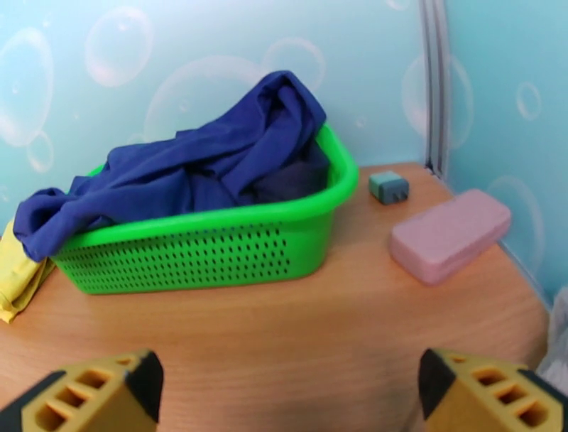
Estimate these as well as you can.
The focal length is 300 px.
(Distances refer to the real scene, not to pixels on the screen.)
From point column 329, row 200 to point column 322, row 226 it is 4 centimeters.
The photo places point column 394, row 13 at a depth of 38 centimeters.
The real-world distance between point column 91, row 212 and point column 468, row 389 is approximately 24 centimeters.
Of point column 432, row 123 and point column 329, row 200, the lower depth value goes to point column 329, row 200.
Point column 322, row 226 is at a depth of 24 centimeters.
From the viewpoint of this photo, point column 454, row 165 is 47 centimeters away.
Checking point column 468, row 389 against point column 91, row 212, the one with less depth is point column 468, row 389.
